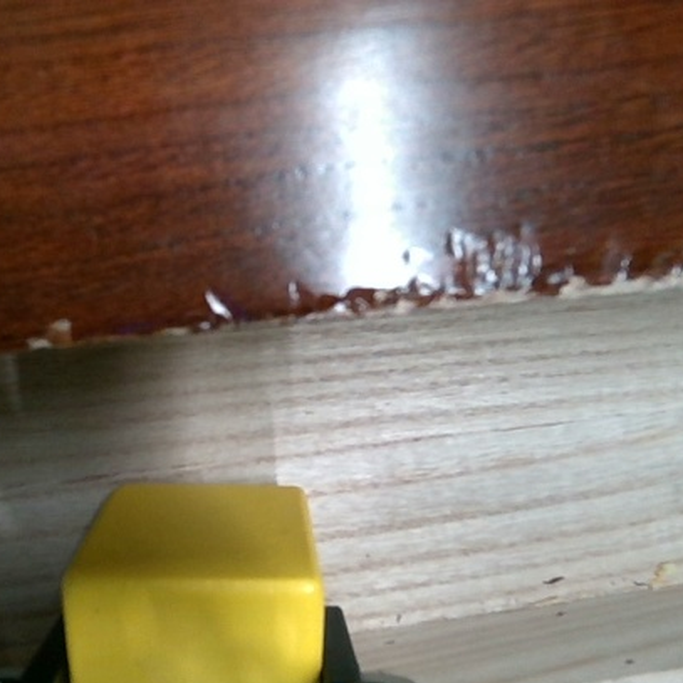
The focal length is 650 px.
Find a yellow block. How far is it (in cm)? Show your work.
Position in the image: (197, 599)
Opposite edges: (67, 639), (323, 639)
Size in pixels = 323 - 67 = 256 px
Real size ~ 5.0 cm
Distance = focal length * real size / size in pixels = 650 * 5.0 / 256 = 12.7 cm
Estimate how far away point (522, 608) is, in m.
0.20
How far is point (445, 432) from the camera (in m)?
0.19
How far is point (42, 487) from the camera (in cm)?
17.8
